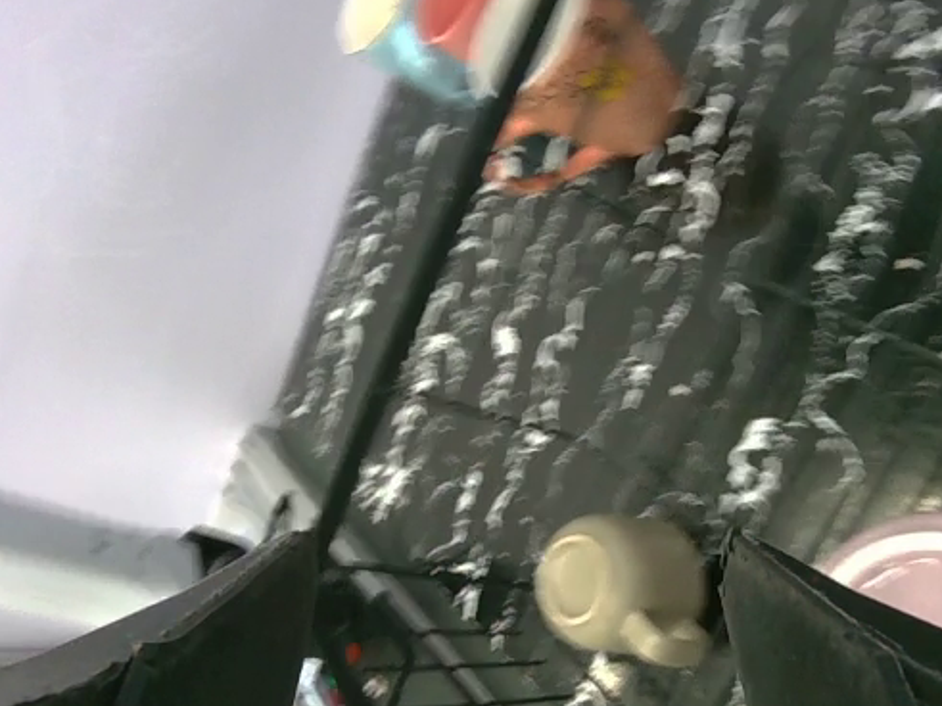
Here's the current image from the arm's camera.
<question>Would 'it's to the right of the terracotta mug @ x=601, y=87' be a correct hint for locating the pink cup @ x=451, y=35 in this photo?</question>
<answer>no</answer>
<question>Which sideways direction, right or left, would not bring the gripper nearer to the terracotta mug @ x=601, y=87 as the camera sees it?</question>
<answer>left</answer>
